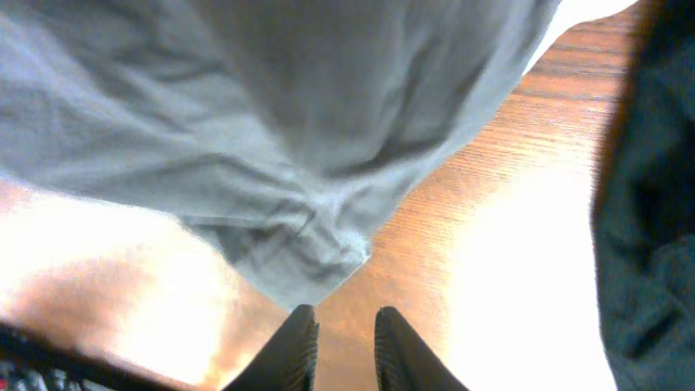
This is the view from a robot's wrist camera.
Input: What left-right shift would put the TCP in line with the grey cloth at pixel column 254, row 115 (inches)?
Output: left: 2.1in
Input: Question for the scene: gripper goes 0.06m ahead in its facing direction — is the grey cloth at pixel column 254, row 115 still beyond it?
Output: yes
